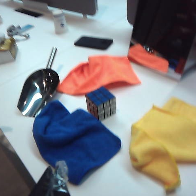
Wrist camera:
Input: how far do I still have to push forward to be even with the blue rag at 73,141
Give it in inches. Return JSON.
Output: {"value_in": 10.1}
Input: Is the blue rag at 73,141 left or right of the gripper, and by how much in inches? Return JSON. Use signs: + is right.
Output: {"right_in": 0.3}
